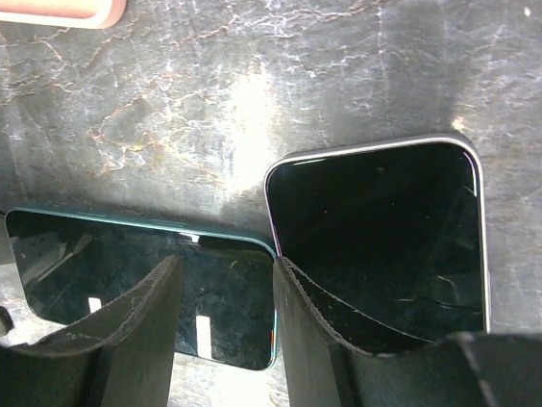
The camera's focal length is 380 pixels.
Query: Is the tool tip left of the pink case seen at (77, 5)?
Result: No.
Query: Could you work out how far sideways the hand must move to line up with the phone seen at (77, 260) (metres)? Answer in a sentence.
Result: The side offset from the fingertips to the phone seen at (77, 260) works out to 0.079 m to the left.
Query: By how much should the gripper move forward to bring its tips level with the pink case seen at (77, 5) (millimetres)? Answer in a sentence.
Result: Looking down the gripper's axis, the fingertips are behind the pink case seen at (77, 5) by 84 mm.
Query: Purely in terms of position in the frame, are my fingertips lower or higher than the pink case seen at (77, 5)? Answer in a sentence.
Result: The fingertips are lower in the frame.
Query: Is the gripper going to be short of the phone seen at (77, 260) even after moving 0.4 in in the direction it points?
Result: Yes.
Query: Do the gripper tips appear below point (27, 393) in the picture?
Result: No.
